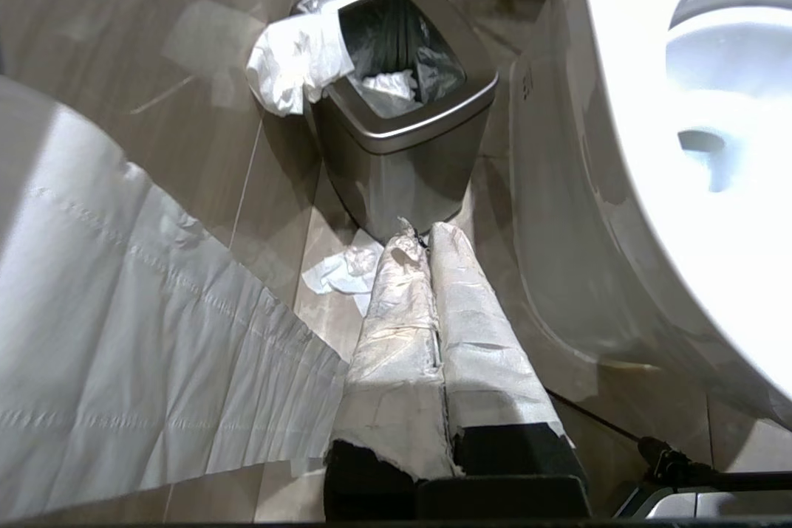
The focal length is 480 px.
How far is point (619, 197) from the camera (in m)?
0.348
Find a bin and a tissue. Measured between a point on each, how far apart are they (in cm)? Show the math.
Bin: pixel (400, 146), depth ≈ 51.3 cm
Tissue: pixel (298, 60), depth ≈ 51.3 cm
Difference in the image plane ≈ 14.3 cm
Depth difference = 51.3 − 51.3 = 0.0 cm
Total distance = √(difference in the image plane² + depth difference²) = √(14.3² + 0.0²) = 14.3 cm
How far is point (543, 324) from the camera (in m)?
0.737
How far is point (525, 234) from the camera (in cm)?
75.2
